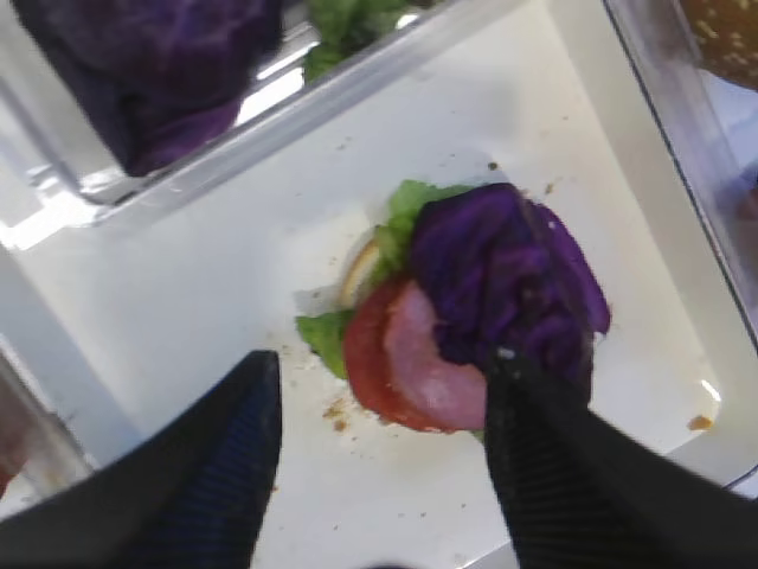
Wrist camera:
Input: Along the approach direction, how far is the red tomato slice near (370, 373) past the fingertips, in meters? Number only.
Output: 0.078
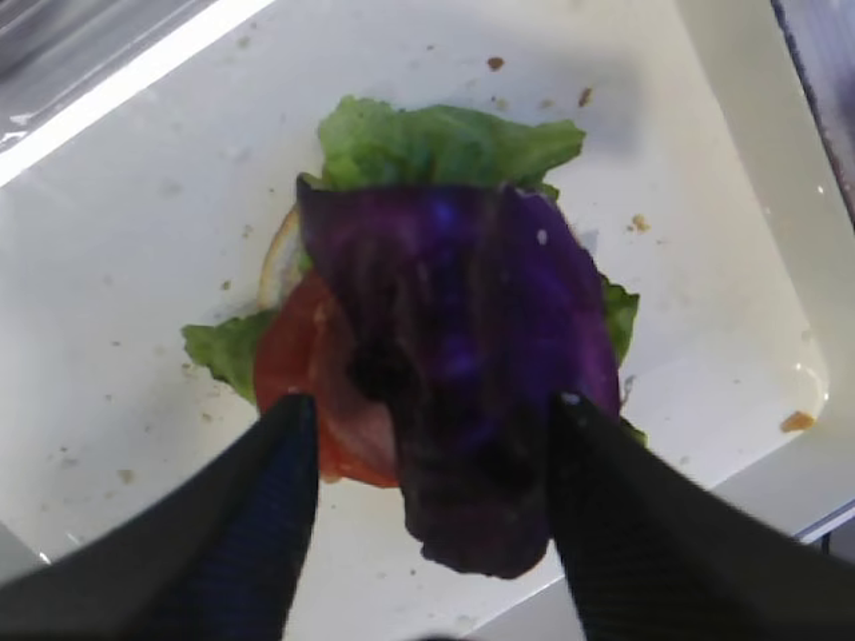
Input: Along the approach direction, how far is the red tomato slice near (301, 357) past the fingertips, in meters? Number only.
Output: 0.028
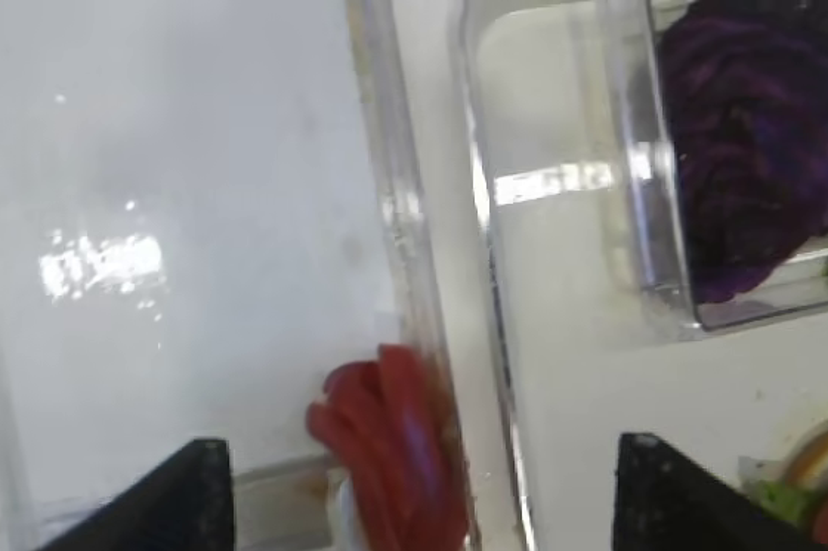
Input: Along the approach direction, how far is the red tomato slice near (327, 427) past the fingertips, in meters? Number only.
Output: 0.118
